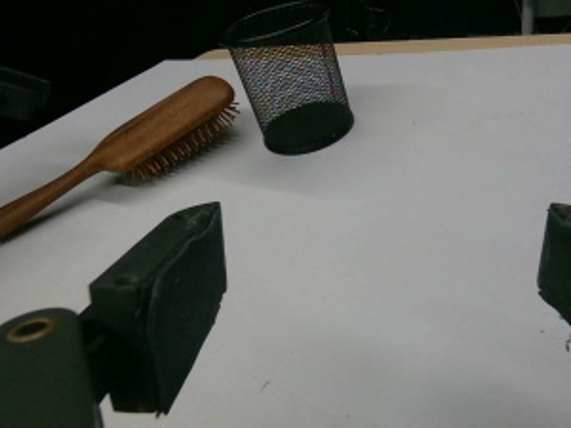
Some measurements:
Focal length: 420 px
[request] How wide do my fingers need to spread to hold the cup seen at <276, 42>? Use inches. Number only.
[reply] 2.8
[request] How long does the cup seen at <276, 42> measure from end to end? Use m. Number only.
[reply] 0.125
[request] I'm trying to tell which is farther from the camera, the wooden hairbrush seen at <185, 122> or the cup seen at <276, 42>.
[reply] wooden hairbrush
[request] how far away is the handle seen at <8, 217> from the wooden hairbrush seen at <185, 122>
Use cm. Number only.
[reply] 15.9
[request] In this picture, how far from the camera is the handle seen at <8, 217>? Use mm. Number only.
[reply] 332
